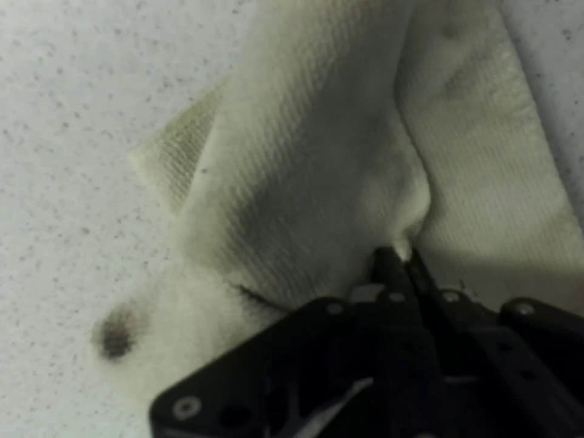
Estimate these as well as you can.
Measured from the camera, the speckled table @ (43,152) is 0.182 meters away.
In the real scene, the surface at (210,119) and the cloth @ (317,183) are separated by 0.046 meters, point to point.
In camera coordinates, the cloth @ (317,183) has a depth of 0.143 meters.
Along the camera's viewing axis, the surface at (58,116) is 0.176 meters out.
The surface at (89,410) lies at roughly 0.231 meters from the camera.
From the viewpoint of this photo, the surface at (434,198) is 0.160 meters away.
